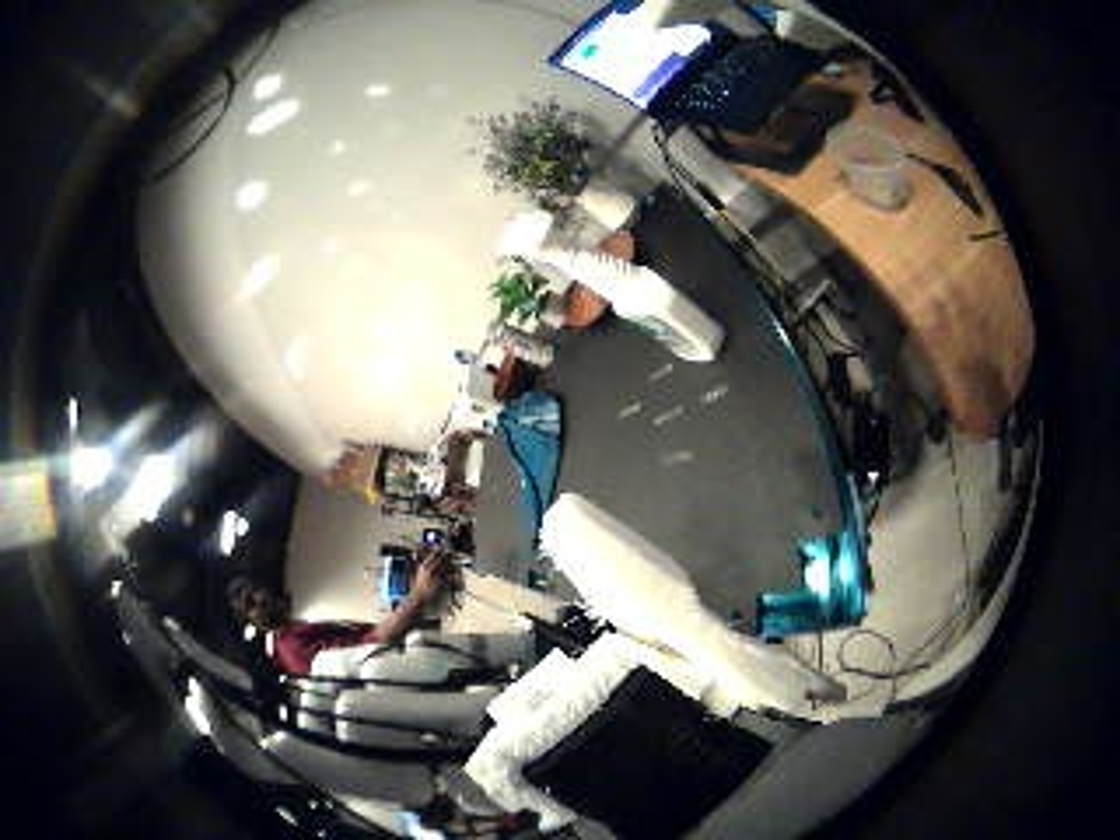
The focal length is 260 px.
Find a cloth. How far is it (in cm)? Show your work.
Position in the image: (530, 418)
Endpoints: (528, 393), (528, 526)
Apparent span = 526 - 393 = 133 px
True span ~ 34.4 cm
Distance = focal length * true span / apparent span = 260 * 34.4 / 133 = 67.2 cm
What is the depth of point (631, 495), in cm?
37.8
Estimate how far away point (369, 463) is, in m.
2.186
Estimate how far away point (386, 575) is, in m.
3.620
